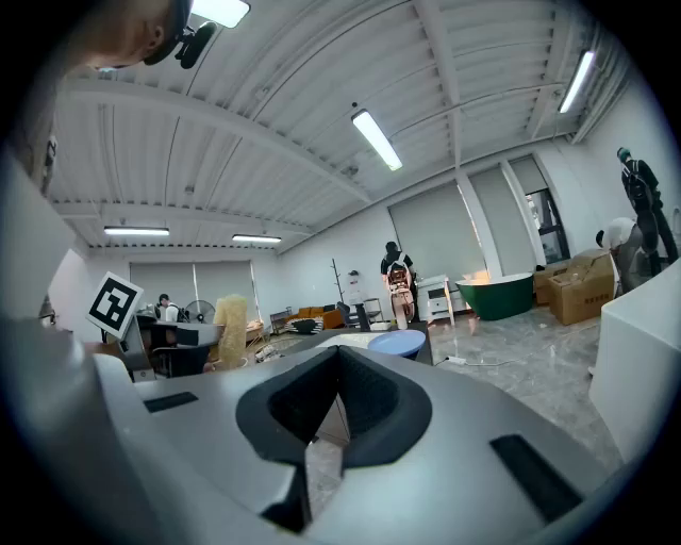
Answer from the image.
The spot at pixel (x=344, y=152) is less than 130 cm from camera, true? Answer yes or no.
No
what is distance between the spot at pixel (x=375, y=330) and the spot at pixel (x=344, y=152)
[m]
About 2.366 m
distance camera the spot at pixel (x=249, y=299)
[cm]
About 467.9 cm
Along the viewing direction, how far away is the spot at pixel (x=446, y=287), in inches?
About 92.1 in
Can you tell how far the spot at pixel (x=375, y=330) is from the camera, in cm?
About 97.6 cm
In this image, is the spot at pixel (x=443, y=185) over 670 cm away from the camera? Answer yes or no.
No
